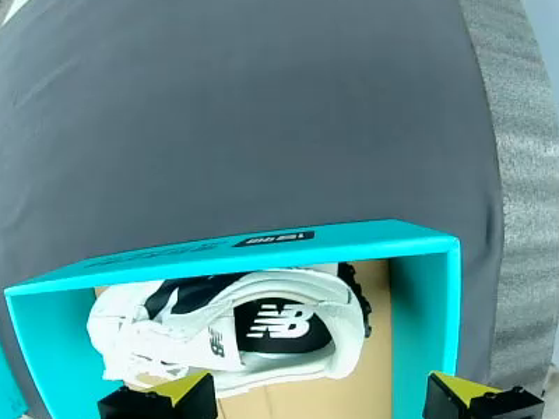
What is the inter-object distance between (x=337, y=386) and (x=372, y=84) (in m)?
0.32

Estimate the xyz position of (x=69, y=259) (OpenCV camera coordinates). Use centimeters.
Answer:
(-28.9, 4.9, 32.4)

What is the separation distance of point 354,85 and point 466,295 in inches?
9.89

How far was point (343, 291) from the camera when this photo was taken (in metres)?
0.19

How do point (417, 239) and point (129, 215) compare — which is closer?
point (417, 239)

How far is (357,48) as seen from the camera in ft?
0.90

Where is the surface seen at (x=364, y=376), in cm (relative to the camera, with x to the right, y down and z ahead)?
(8.9, 17.9, 27.2)

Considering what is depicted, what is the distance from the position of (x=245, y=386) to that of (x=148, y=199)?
217mm

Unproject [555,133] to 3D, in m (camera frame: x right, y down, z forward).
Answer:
(0.339, -0.123, 0.245)

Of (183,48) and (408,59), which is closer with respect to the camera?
(408,59)

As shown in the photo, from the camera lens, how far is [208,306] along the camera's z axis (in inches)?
7.70

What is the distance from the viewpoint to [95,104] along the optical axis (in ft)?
1.03

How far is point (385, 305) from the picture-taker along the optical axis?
0.27 meters

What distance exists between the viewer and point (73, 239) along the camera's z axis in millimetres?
321

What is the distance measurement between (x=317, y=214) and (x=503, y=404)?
0.779 ft

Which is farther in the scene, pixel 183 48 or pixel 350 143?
pixel 183 48

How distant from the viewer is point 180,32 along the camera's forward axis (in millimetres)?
299

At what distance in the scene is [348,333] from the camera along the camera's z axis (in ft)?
0.55

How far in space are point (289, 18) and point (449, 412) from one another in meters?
0.36

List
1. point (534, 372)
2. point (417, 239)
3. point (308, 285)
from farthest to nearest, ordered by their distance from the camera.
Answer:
point (534, 372)
point (308, 285)
point (417, 239)

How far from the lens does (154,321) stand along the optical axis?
209mm

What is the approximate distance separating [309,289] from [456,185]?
0.629 feet

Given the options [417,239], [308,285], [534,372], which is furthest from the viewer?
[534,372]
